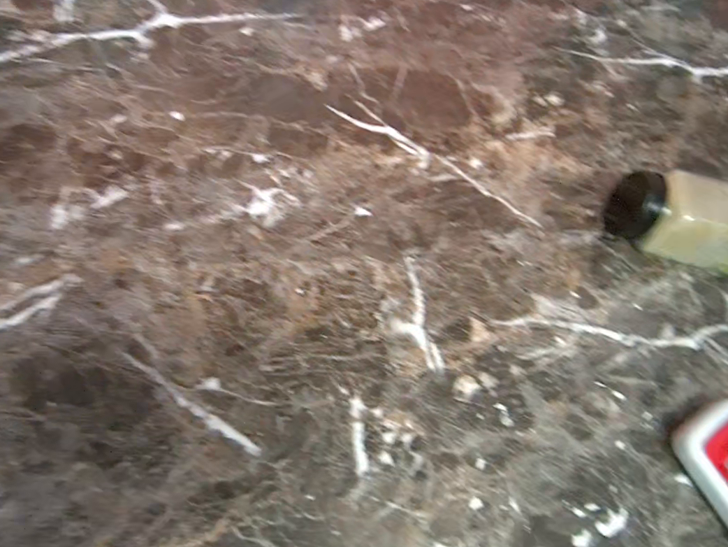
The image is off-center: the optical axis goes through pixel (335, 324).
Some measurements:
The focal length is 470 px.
**Relative to the camera, where is the small bottle? Axes are x right, y down, z forward; units are centimetres.**
(24.0, -5.7, 30.3)

